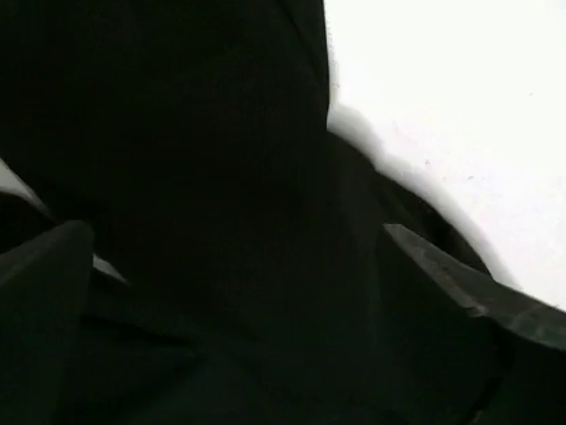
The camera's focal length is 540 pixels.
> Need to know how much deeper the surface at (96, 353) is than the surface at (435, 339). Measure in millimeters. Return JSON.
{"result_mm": 187}
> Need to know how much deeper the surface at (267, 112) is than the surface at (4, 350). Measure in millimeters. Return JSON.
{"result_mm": 192}
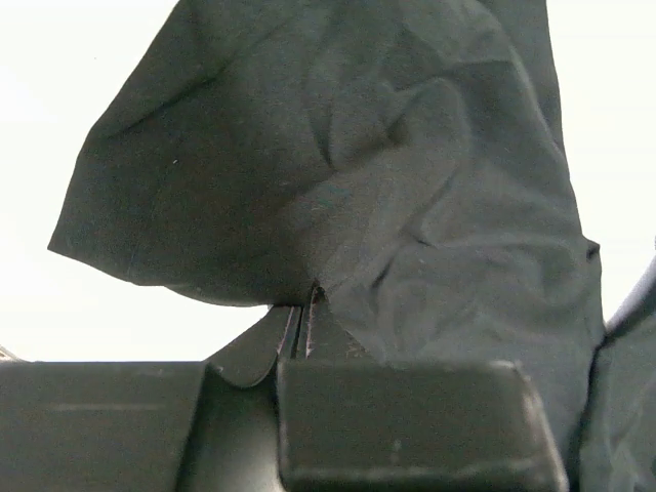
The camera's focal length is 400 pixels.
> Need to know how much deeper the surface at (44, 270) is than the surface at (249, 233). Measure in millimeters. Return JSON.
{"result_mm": 39}
